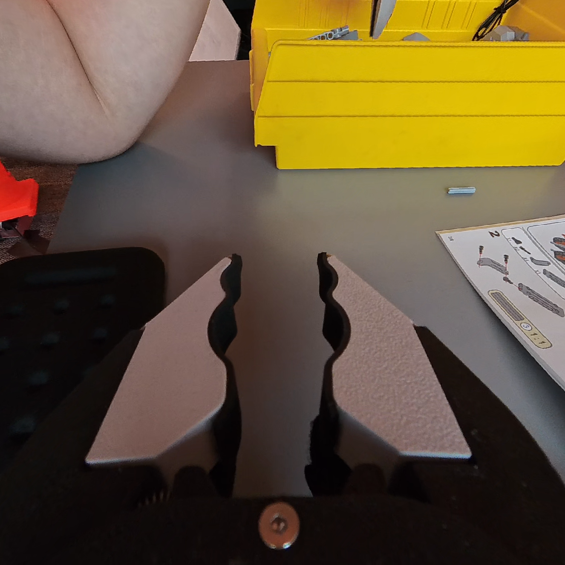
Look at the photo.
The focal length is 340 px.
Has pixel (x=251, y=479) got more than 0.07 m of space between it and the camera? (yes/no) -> Yes
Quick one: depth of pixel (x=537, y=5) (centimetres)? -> 34.7 cm.
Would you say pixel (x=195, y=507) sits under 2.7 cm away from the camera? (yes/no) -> No
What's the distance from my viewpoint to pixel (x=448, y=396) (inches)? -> 2.9 in from the camera.
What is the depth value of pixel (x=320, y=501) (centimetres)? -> It's 5.3 cm away.
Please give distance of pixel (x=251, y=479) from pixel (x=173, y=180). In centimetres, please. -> 23.6 cm
